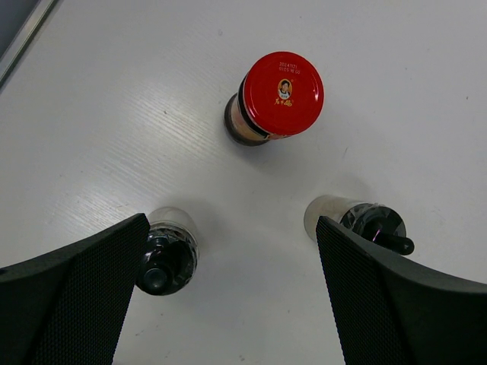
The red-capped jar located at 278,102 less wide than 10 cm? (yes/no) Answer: yes
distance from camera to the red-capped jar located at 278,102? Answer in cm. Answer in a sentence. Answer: It's 23.2 cm away.
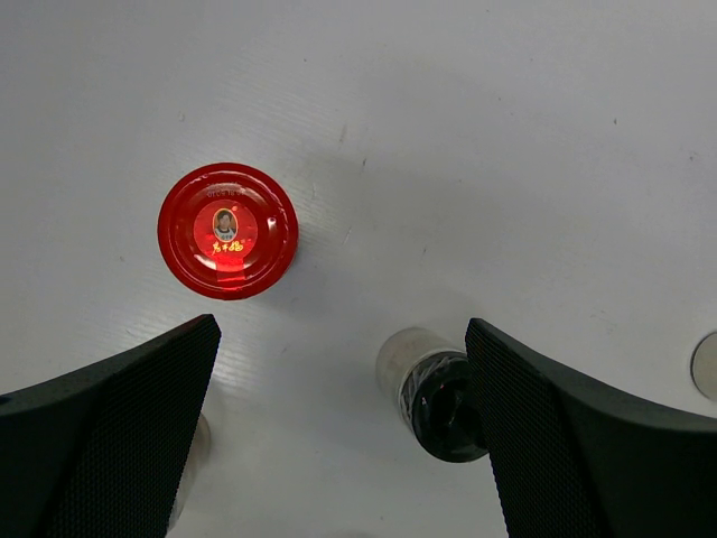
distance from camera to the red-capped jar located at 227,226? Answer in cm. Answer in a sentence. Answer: It's 20.8 cm away.
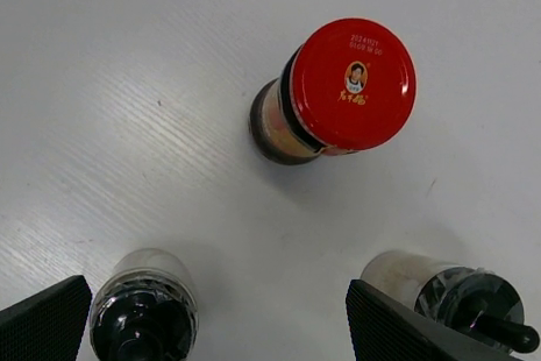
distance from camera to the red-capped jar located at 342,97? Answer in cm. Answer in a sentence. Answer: It's 22.6 cm away.
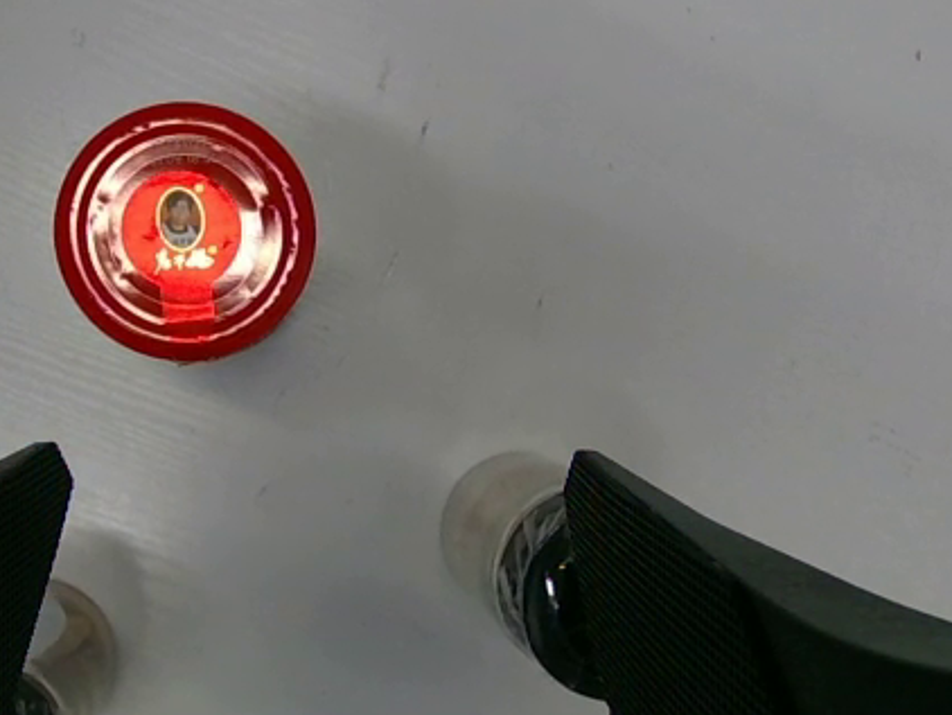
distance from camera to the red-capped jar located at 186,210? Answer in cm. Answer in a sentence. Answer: It's 22.2 cm away.
